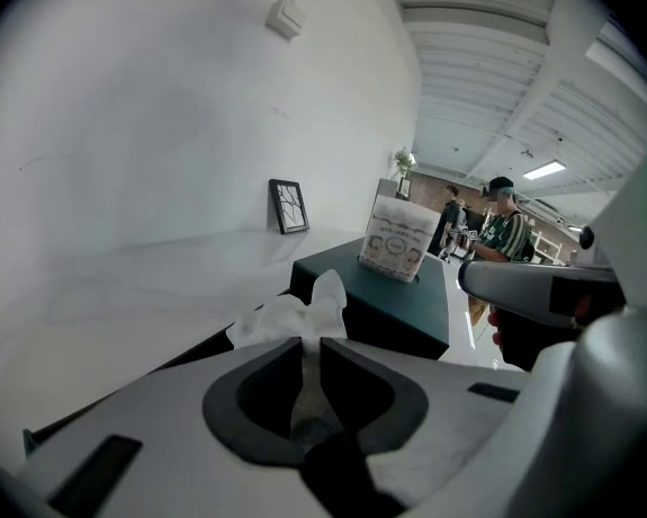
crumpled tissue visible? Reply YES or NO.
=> YES
